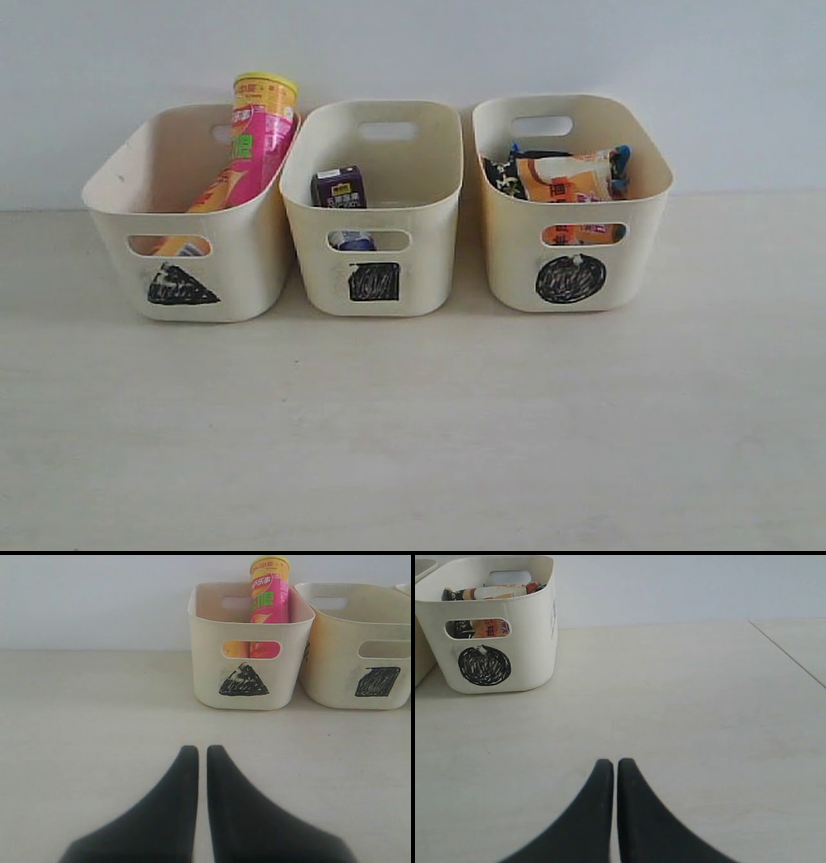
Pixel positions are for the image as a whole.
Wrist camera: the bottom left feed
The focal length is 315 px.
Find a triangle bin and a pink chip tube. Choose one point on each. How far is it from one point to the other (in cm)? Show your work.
Triangle bin: at (206, 677), depth ≈ 47.1 cm
Pink chip tube: at (269, 595), depth ≈ 54.1 cm
Difference in the image plane ≈ 18.0 cm
Depth difference = 54.1 - 47.1 = 7.0 cm
Straight-line distance = √(difference in the image plane² + depth difference²) = √(18.0² + 7.0²) = 19.3 cm
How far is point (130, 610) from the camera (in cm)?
66.1
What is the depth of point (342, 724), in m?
0.476
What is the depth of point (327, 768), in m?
0.394
